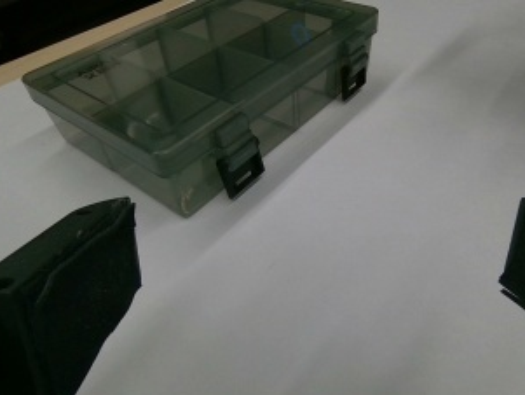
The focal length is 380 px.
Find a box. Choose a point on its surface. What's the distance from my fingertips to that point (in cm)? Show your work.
Where the fingertips would meet: pixel (326, 234), depth: about 11.4 cm
Box: pixel (204, 97), depth: about 20.4 cm
Ahead = object depth - fingertip depth = 20.4 - 11.4 = 9.0 cm
Right of the fingertips: about -5.8 cm
Down from the fingertips: about -6.8 cm
Total distance = sqrt(ahead^2 + right^2 + down^2) = sqrt(9.0^2 + (-5.8)^2 + (-6.8)^2) = 12.7 cm
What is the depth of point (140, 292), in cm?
17.2
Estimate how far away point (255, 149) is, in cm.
20.3
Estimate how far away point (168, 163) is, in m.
0.171
